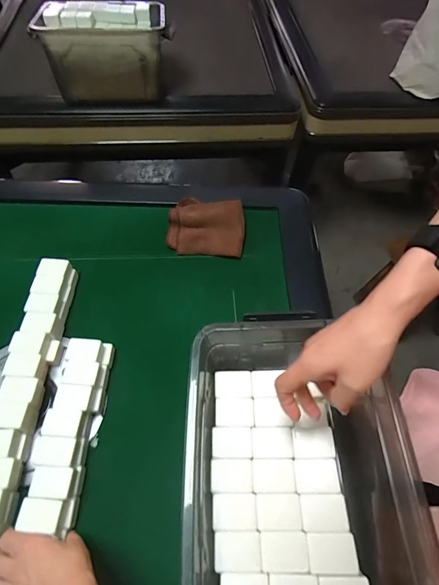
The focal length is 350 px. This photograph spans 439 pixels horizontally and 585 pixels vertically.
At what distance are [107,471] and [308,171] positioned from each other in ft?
5.771

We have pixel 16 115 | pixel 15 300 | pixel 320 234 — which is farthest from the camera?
pixel 320 234

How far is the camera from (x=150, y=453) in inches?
21.34

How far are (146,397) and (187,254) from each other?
0.929 feet

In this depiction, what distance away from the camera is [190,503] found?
1.170 ft

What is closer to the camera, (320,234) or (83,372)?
(83,372)

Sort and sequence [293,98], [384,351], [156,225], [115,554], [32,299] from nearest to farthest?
[384,351] < [115,554] < [32,299] < [156,225] < [293,98]

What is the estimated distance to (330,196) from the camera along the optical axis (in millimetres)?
1940

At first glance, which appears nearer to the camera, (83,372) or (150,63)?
(83,372)

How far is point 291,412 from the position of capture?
0.365 m

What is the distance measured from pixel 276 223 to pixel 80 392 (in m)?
0.514

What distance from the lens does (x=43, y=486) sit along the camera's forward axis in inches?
17.44

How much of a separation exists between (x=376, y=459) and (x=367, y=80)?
1190 mm

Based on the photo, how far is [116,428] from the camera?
21.31 inches

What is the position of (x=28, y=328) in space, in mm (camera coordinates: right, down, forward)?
(-303, 56, 549)

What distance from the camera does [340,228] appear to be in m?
1.899

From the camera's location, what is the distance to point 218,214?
2.329 ft

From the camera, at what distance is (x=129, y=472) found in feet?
1.676

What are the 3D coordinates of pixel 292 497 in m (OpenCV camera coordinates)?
(0.083, 0.234, 0.402)

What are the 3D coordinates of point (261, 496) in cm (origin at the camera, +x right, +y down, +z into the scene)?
(4.8, 23.4, 40.4)

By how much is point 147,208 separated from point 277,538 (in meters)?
0.637

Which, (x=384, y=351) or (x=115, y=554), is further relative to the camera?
(x=115, y=554)

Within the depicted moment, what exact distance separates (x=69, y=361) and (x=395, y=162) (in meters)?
1.857
